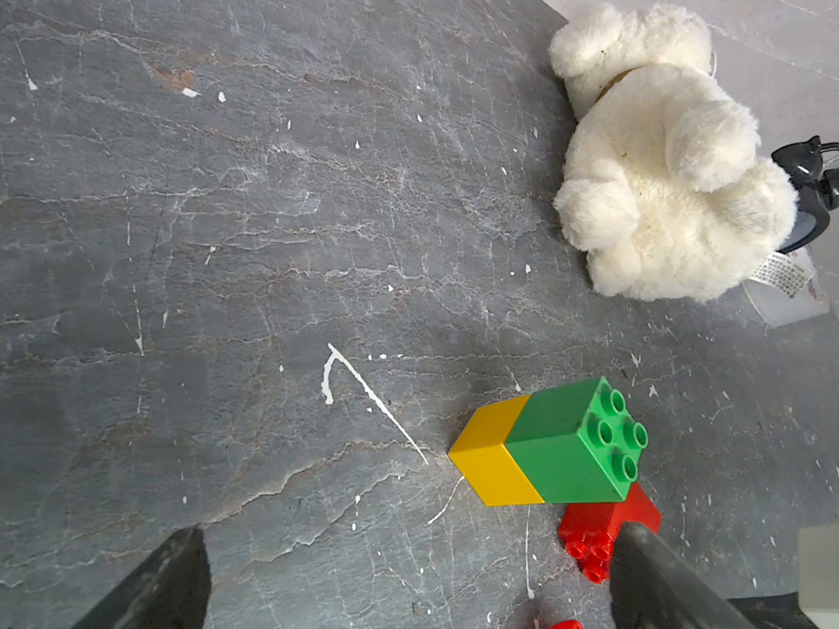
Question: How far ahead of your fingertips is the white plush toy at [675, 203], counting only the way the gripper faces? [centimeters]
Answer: about 25.2 cm

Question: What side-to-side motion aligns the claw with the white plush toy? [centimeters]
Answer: right by 17.8 cm

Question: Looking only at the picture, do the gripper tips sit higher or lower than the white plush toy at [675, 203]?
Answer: lower

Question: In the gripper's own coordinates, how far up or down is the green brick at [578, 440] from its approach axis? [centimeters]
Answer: down by 4.3 cm

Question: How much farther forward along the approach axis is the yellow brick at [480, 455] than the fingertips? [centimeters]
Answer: about 10.3 cm

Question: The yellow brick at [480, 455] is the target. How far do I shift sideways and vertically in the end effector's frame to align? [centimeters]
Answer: right by 3.3 cm; down by 7.8 cm

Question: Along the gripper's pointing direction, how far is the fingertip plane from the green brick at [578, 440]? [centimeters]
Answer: about 7.6 cm

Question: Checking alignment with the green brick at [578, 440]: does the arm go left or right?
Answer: right

